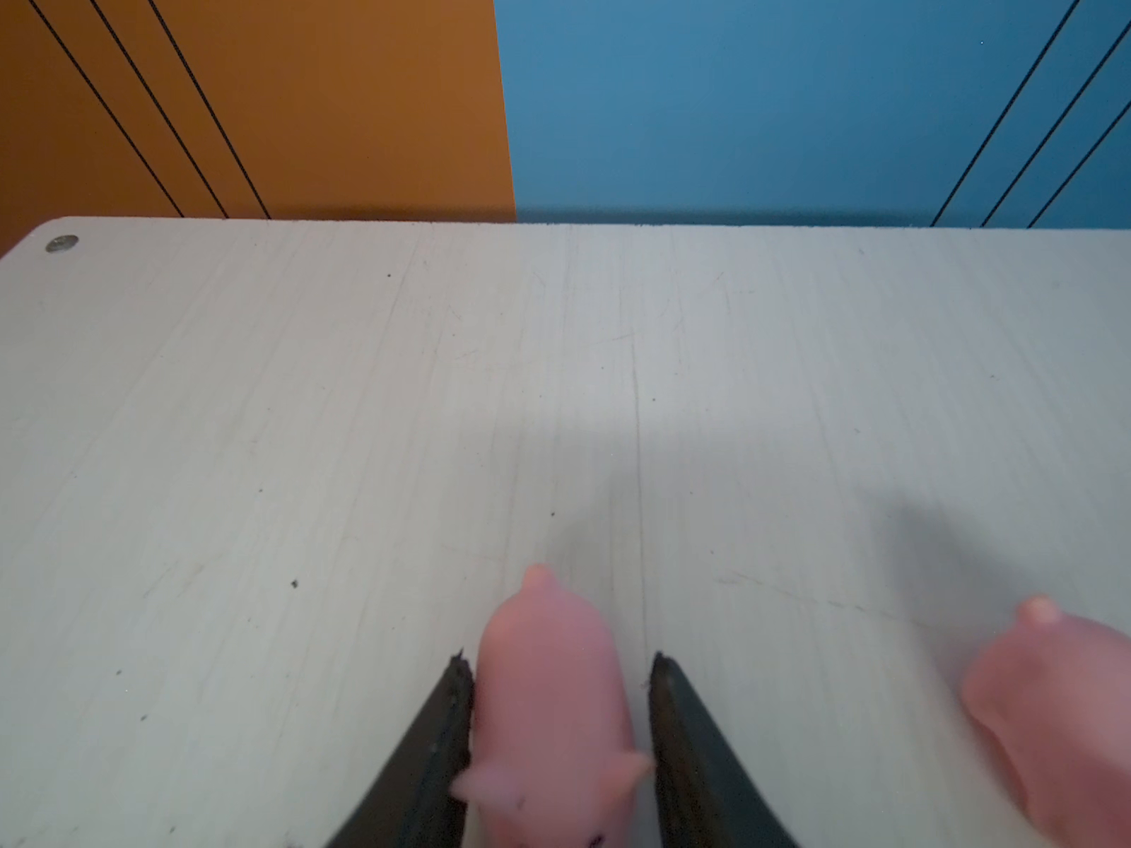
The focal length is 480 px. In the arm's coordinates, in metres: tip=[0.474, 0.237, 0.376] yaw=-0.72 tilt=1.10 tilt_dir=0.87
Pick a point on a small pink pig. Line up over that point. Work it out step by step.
Small pink pig: pixel (553, 698)
Going straight down, the gripper lands at: (555, 682)
Gap right in the image ~ 0.000 m
Gap up in the image ~ -0.004 m
Image right, in the arm's axes = (cos(yaw), sin(yaw)) = (cos(-0.72), sin(-0.72)) = (0.752, -0.659)
Image up, in the arm's axes = (-sin(yaw), cos(yaw)) = (0.659, 0.752)
Move = gap right * image right + gap up * image up = 0.000 * (0.752, -0.659) + (-0.004) * (0.659, 0.752) = (-0.003, -0.003) m
New position = tip + move = (0.474, 0.237) + (-0.003, -0.003) = (0.471, 0.234) m
Distance to move = sqrt((-0.003)**2 + (-0.003)**2) = 0.004 m
Lined up before moving (within 0.02 m)? 0.004 < 0.02, so yes
